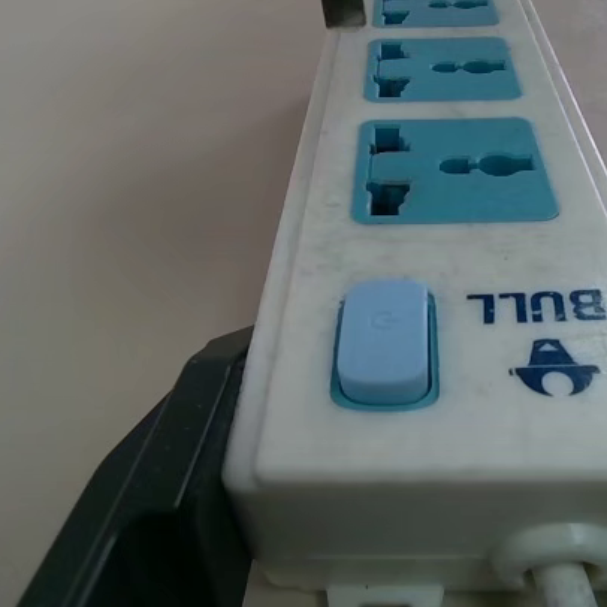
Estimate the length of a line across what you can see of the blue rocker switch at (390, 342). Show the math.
True size ≈ 1.1 cm
Edge pixels: (338, 342), (428, 342)
Apparent size = 428 - 338 = 90 px
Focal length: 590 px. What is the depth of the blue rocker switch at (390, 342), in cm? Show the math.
Distance = focal length × true size / apparent size = 590 × 1.1 / 90 = 7.2 cm
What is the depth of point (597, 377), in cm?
7.0
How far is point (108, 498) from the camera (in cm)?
6.0
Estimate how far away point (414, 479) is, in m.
0.06
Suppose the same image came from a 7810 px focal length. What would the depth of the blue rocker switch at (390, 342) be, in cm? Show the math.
Distance = focal length × true size / apparent size = 7810 × 1.1 / 90 = 95.5 cm
